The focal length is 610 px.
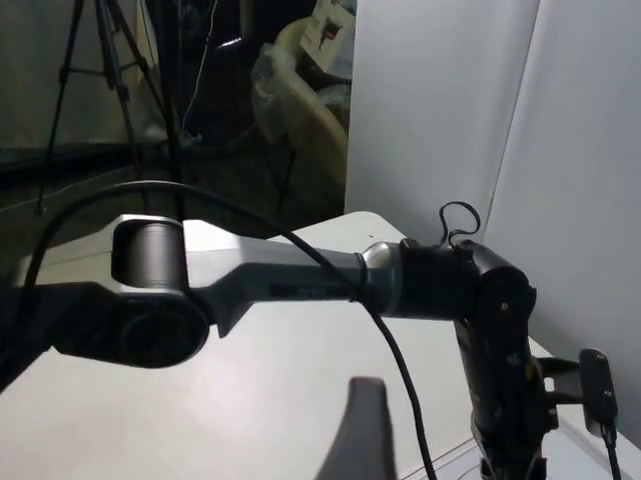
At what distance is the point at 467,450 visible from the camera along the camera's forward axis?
0.717m

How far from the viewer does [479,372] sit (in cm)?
48.7

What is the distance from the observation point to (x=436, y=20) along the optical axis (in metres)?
0.933

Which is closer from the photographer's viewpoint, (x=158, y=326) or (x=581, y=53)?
(x=158, y=326)

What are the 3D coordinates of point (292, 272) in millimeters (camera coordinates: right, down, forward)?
(-17, 10, 395)

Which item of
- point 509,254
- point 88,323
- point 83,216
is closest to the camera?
point 88,323

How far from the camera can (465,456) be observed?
0.710 metres

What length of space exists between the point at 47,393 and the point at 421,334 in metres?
0.500

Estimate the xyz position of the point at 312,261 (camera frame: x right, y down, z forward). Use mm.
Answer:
(-4, 3, 407)

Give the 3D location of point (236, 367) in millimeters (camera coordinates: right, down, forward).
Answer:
(-110, 147, 811)

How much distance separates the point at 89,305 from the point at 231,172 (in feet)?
8.720

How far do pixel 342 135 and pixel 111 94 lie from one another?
113.1 centimetres

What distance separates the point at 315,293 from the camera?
40.3cm

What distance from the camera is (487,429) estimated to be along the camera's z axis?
524mm

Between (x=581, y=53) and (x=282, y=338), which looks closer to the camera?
(x=581, y=53)

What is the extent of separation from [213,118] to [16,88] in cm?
95.1

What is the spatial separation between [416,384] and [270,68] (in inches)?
64.70

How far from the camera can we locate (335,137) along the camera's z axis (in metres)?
2.026

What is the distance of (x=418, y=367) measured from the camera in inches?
32.51

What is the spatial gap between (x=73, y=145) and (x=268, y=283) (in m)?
2.506

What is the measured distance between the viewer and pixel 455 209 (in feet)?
3.374

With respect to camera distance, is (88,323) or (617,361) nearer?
(88,323)

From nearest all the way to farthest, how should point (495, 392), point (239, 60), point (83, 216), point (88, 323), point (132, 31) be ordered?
point (88, 323) < point (495, 392) < point (132, 31) < point (83, 216) < point (239, 60)
